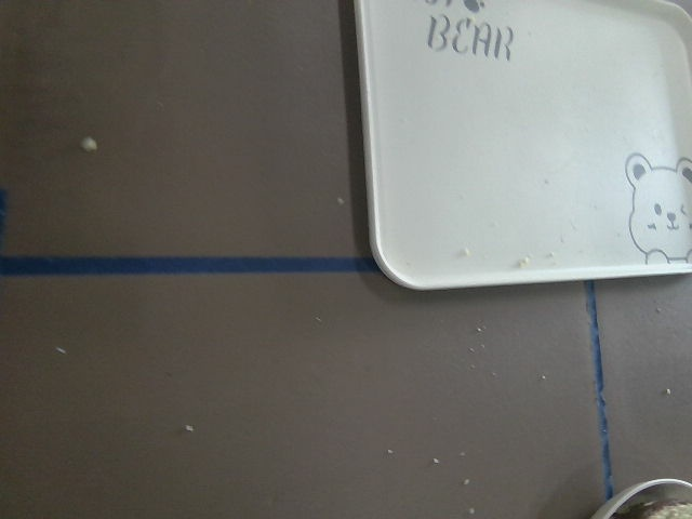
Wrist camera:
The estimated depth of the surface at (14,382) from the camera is 24 centimeters.
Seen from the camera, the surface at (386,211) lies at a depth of 33 centimeters.
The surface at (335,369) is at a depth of 31 centimeters.
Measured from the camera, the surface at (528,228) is 38 centimeters away.
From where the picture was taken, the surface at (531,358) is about 37 centimeters away.
